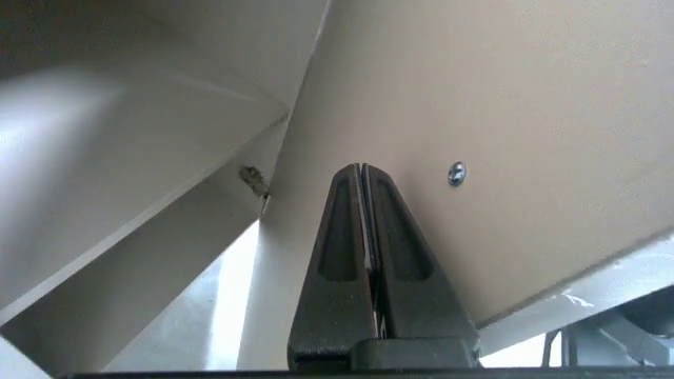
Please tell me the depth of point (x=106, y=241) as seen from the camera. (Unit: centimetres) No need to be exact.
30 cm
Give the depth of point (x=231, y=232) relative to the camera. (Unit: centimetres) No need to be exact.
63 cm
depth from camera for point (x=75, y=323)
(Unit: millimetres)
463 mm
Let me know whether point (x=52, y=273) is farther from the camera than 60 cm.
no
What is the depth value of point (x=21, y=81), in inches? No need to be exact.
14 in
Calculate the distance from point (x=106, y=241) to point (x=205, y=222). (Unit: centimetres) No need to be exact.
32 cm
